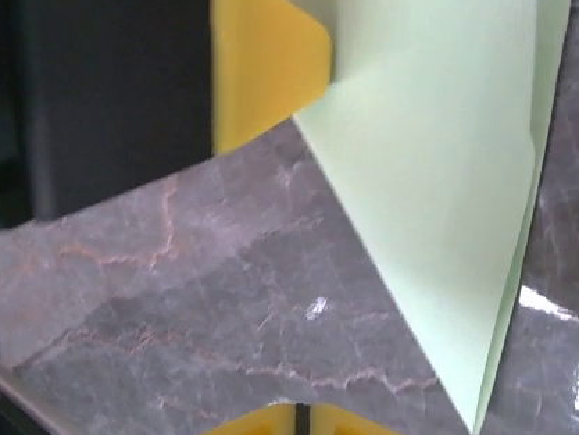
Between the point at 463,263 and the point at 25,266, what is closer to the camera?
the point at 463,263

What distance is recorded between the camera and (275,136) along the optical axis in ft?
0.488

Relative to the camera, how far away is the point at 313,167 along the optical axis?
0.142 meters

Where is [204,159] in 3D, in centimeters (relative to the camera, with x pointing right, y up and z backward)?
(-1.6, 1.1, -10.4)

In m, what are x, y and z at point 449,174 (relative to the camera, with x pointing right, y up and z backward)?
(0.035, 0.009, -0.117)

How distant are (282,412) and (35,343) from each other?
27.7 cm

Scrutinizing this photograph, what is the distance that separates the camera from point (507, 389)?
0.391 feet

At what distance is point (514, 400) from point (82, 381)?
0.764 ft

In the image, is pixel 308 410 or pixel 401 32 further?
pixel 401 32

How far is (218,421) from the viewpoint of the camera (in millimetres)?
203

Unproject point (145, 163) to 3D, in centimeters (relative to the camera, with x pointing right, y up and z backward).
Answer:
(-2.6, 1.0, -10.1)

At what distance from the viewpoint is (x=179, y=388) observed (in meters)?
0.217

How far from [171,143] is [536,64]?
0.227 feet

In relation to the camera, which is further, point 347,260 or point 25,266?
point 25,266

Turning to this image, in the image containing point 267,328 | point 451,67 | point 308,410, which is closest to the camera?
point 308,410

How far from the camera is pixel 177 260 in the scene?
0.642 feet

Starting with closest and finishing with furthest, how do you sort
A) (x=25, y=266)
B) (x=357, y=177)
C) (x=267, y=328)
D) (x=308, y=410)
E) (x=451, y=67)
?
(x=308, y=410), (x=451, y=67), (x=357, y=177), (x=267, y=328), (x=25, y=266)

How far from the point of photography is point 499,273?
0.114 m

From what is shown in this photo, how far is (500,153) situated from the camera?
108 mm

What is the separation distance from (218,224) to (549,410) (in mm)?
107

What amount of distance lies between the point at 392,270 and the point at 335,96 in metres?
0.045

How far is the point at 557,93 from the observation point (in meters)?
0.098

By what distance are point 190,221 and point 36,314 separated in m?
0.168
